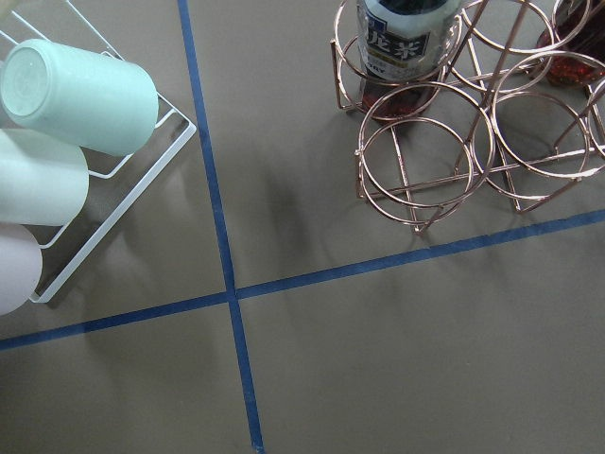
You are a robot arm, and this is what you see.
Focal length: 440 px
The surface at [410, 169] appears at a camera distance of 400 millimetres.
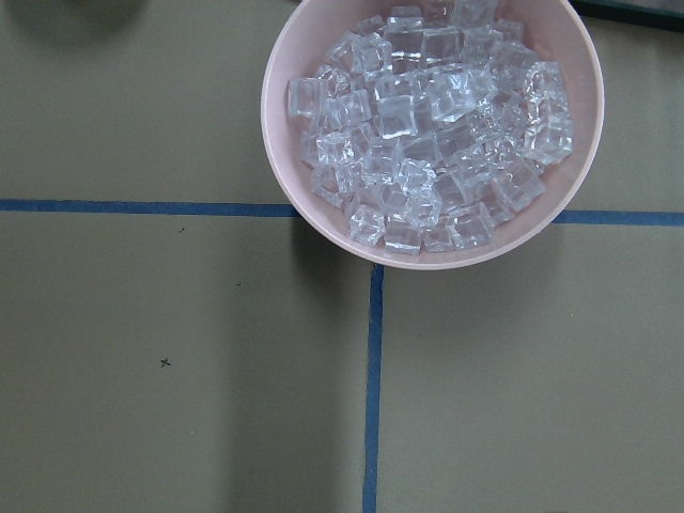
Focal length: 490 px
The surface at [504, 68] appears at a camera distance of 326 millimetres.
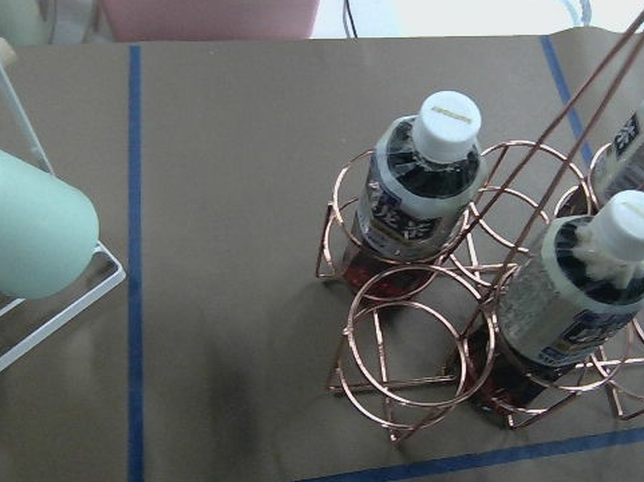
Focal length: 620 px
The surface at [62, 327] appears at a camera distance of 452 millimetres.
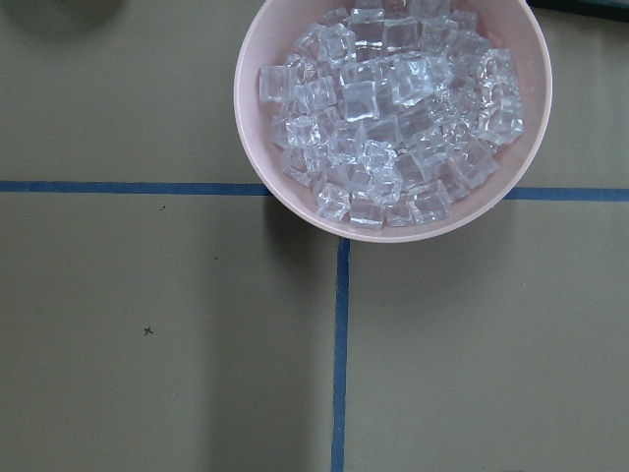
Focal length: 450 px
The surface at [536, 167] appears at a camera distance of 378 millimetres.
